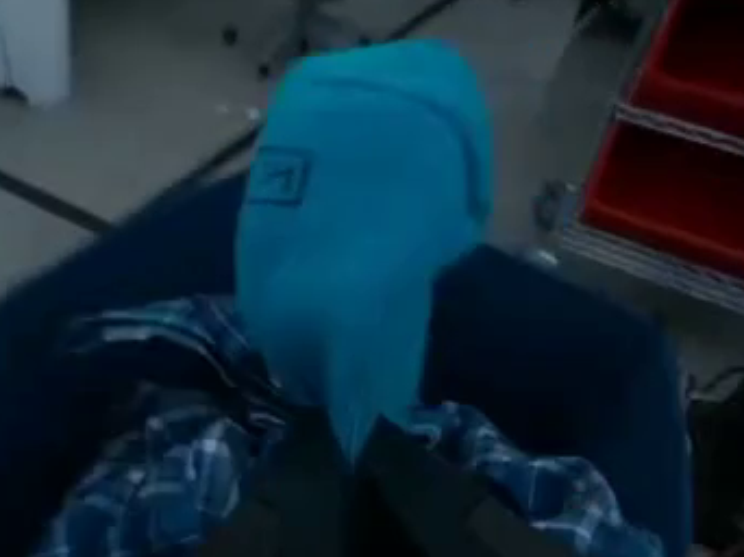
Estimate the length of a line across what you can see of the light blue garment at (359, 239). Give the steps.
Real span: about 3.4 cm
Edge pixels: (245, 204), (447, 266)
Apparent span = sqrt((447 - 245)^2 + (266 - 204)^2) = 211 px
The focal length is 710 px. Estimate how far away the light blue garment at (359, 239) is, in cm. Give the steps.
Depth = focal length * real span / apparent span = 710 * 3.4 / 211 = 11.4 cm
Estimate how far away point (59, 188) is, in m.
2.042
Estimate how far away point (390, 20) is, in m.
3.160
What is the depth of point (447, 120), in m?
0.110
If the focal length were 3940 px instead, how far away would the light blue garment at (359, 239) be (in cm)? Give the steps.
Depth = focal length * real span / apparent span = 3940 * 3.4 / 211 = 63.5 cm
